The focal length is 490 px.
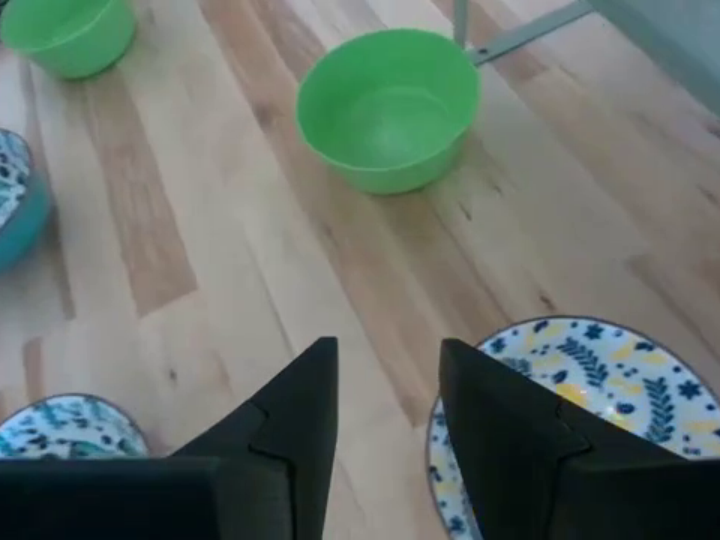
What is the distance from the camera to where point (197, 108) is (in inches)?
15.86

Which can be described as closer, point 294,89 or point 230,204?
point 230,204

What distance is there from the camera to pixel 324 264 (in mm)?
319

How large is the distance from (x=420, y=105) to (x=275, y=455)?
0.336 metres

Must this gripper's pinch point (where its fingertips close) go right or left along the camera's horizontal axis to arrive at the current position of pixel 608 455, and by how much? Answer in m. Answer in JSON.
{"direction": "right", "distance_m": 0.023}

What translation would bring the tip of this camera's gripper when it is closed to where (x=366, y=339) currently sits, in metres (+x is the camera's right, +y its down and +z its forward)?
(-0.003, 0.022, 0.183)

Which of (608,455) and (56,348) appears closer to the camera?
(608,455)

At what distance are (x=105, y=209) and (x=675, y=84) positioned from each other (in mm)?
419

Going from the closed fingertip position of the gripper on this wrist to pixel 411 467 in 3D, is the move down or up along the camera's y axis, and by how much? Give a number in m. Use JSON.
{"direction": "down", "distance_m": 0.085}

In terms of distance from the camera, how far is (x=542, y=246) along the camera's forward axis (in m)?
0.298

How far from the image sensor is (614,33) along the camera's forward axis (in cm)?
35.9

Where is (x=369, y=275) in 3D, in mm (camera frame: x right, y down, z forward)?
(6, 3, 310)

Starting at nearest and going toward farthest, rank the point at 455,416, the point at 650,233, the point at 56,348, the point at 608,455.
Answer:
1. the point at 608,455
2. the point at 455,416
3. the point at 650,233
4. the point at 56,348

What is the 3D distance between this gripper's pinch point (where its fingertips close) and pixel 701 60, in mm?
160

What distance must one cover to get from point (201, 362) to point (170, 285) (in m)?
0.064

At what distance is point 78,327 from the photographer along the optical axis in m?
0.332

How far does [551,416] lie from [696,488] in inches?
1.19

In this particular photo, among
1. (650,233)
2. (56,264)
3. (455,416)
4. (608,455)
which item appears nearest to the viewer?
(608,455)

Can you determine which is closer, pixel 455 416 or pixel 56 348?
pixel 455 416

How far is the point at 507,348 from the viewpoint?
22.8 cm

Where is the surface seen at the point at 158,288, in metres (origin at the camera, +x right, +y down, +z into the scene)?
(-0.140, 0.013, 0.333)

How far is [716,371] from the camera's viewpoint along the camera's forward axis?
9.96 inches

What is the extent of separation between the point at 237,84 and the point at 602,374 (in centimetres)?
34.5

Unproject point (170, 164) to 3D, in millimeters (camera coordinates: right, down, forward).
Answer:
(-151, -84, 381)

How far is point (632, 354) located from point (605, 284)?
0.072m

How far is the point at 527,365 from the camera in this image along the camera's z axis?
0.789ft

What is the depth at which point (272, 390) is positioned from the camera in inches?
3.04
